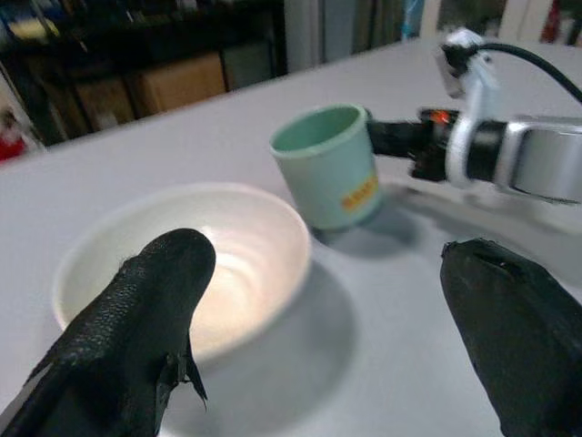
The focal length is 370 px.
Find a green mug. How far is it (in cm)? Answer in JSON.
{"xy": [328, 164], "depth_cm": 28.2}
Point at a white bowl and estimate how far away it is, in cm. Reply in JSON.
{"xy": [242, 246], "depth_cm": 28.8}
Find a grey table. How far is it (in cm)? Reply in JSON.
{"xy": [382, 365], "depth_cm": 23.4}
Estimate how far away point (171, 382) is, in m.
0.074
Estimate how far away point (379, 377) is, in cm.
22.8
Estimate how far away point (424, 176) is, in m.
0.312
